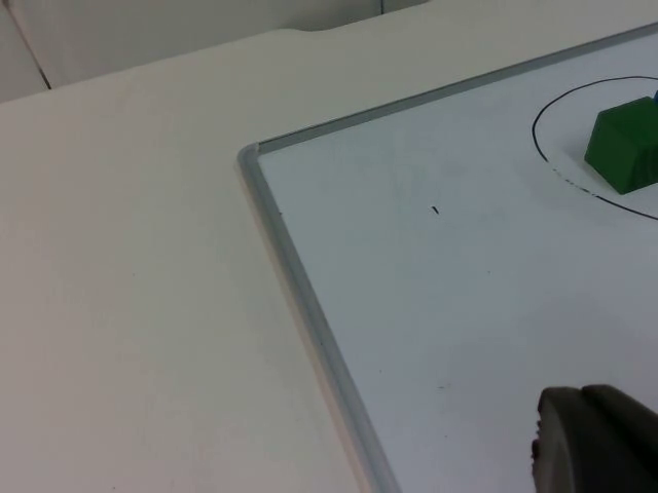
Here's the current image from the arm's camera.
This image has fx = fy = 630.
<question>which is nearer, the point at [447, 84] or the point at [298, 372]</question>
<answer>point at [298, 372]</answer>
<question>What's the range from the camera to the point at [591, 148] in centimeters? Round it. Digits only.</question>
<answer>52</answer>
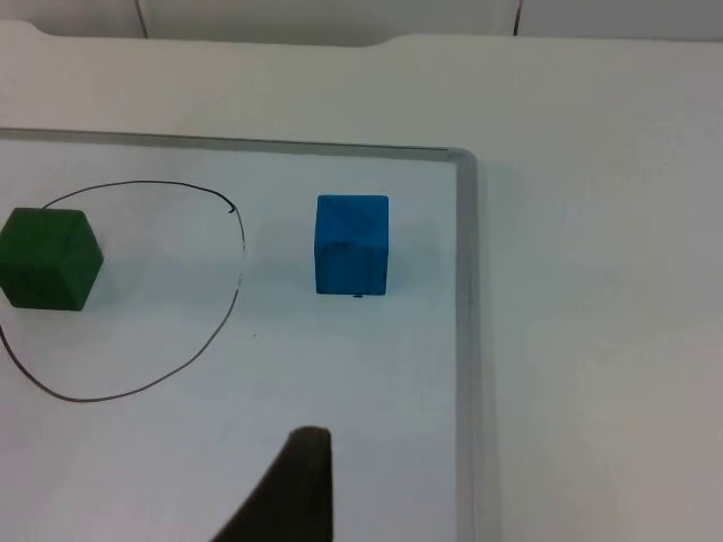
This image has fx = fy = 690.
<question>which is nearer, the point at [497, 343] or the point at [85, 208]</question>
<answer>point at [497, 343]</answer>
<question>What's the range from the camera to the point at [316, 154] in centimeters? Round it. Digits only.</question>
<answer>59</answer>
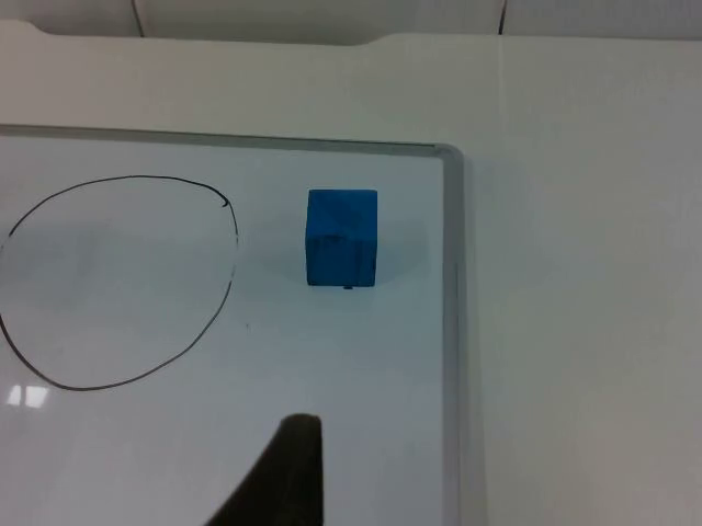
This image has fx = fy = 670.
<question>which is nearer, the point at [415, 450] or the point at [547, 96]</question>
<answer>point at [415, 450]</answer>
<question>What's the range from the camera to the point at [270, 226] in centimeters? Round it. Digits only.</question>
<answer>53</answer>
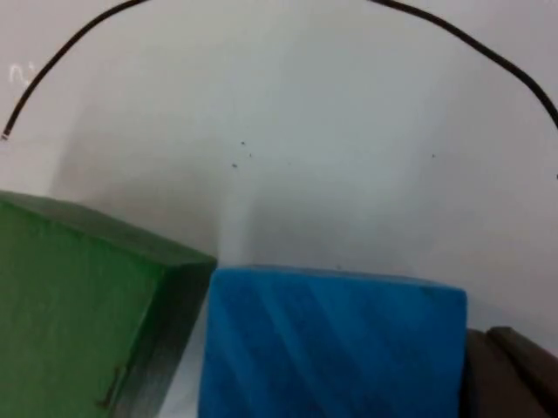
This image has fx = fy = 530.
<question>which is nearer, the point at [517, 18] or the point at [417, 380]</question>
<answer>point at [417, 380]</answer>
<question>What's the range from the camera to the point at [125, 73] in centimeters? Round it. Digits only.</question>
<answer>17</answer>
